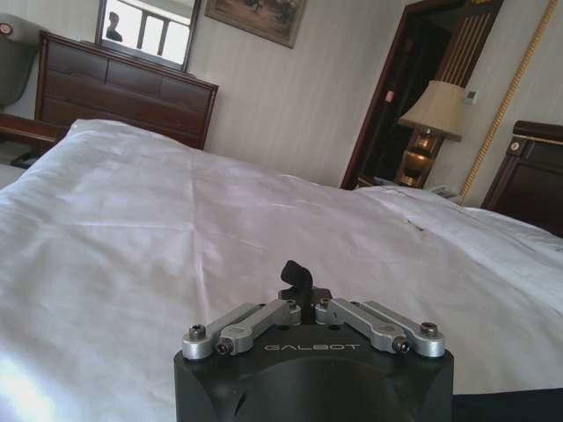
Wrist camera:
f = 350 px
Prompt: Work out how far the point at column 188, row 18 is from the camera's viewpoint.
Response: roughly 109.8 in

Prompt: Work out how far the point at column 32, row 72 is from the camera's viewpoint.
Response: roughly 99.8 in

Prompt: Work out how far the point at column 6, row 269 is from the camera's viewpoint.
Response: roughly 13.9 in

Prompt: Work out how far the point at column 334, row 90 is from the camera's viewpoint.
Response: roughly 134.0 in

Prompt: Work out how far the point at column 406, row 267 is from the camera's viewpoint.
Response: roughly 28.4 in

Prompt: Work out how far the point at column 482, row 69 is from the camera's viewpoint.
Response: roughly 92.0 in

